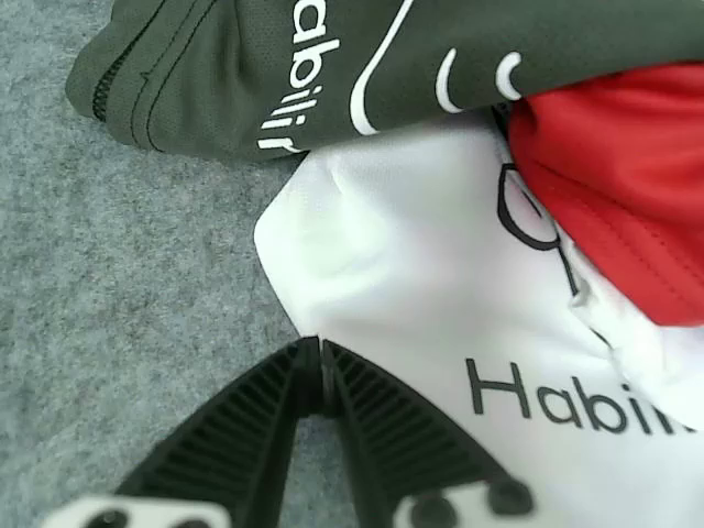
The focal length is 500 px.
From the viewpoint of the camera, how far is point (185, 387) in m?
0.152

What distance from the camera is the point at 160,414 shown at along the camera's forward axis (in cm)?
14.9

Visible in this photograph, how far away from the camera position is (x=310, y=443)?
0.148m

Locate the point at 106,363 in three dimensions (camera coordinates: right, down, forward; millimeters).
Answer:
(-71, 31, 151)

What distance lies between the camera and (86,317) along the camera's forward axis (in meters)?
0.154

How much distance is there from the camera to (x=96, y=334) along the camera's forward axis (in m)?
0.153

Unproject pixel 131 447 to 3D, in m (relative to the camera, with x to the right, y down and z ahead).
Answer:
(-0.061, 0.054, 0.146)

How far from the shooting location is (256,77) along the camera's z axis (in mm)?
174

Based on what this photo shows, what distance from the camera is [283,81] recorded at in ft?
0.566

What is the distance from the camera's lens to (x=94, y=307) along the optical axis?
155 mm

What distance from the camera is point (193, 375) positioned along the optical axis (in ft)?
0.502
